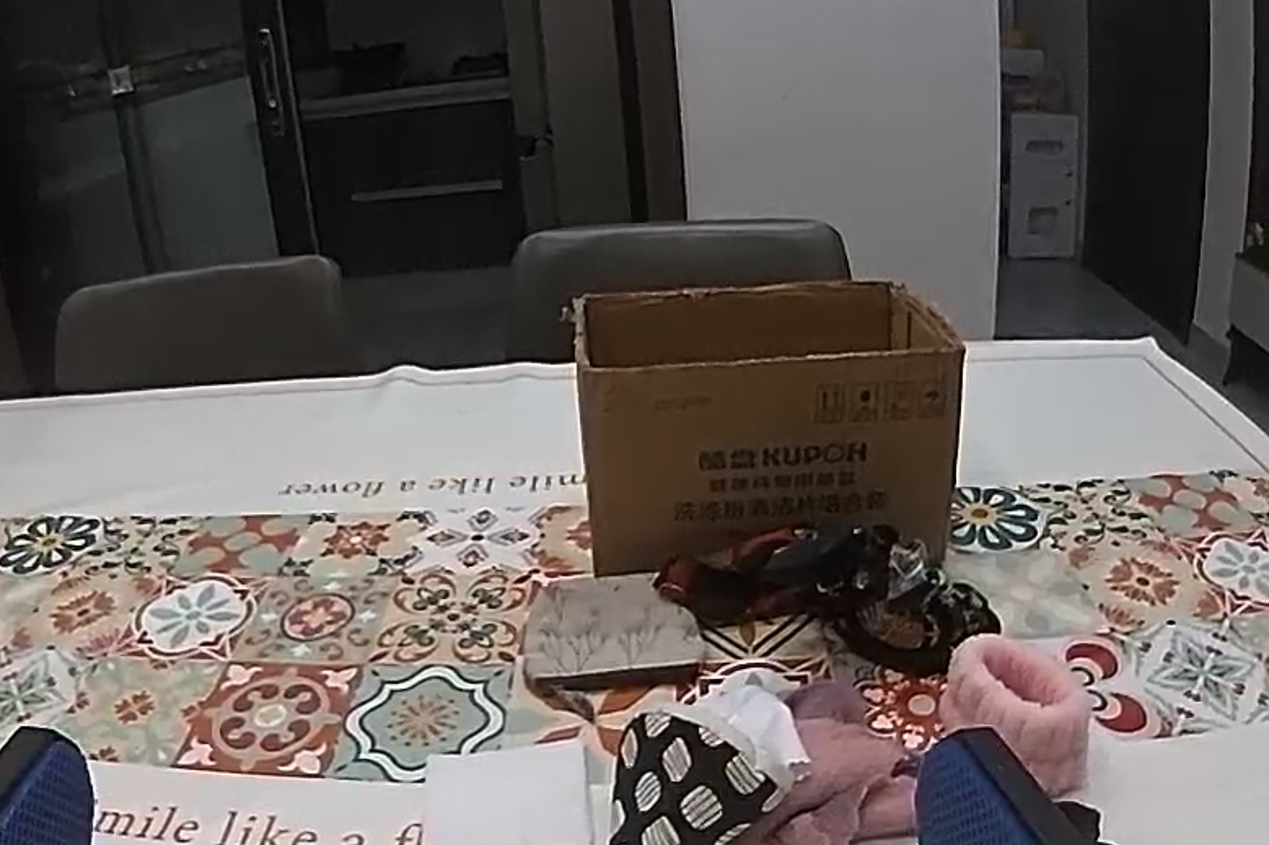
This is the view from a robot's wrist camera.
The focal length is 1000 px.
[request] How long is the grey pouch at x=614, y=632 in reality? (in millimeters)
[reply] Roughly 99mm.
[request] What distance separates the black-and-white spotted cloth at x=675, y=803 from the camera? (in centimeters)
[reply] Roughly 39.5cm.
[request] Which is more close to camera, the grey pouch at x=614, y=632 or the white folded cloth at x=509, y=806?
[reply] The white folded cloth.
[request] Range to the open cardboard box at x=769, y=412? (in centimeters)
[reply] Roughly 56.1cm.
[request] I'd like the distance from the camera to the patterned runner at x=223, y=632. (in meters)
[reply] Roughly 0.630m.
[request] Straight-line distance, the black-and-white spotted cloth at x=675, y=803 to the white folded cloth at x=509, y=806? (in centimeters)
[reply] Roughly 10.2cm.
